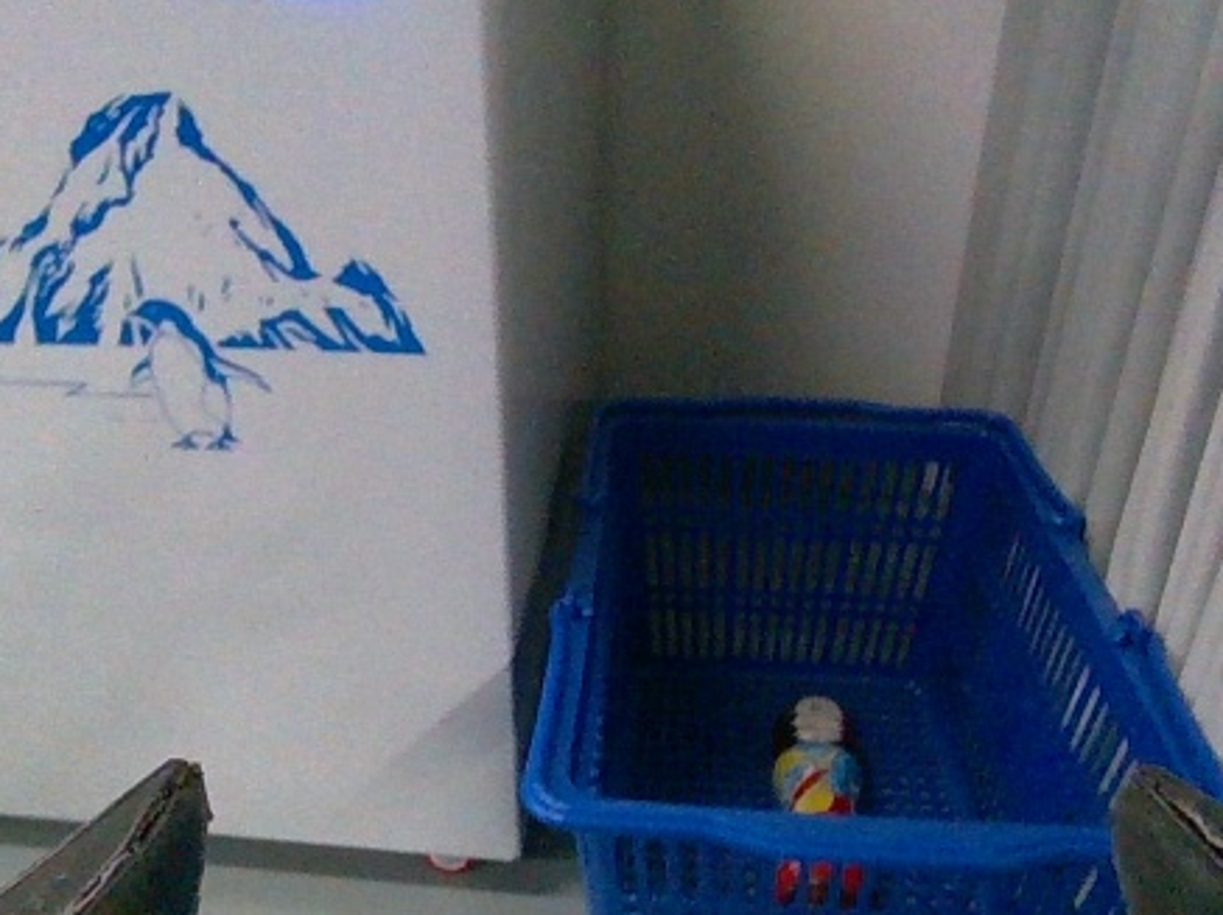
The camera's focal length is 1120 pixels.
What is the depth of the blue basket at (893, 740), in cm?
55.8
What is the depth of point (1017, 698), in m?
0.772
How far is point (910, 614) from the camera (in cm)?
92.6
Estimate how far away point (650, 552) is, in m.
0.920
